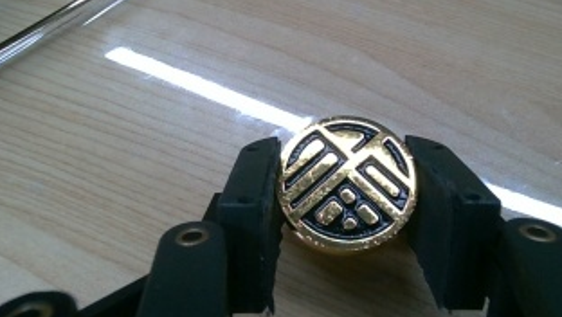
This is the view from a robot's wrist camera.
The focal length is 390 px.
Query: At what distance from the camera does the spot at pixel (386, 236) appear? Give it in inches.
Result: 3.2
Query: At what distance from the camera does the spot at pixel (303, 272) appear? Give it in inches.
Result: 4.4
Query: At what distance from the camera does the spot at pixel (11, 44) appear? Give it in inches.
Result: 6.1
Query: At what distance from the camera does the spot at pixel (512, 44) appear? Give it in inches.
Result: 5.2
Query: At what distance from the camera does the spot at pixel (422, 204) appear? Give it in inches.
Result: 3.3
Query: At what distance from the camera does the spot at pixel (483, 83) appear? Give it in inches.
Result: 5.0
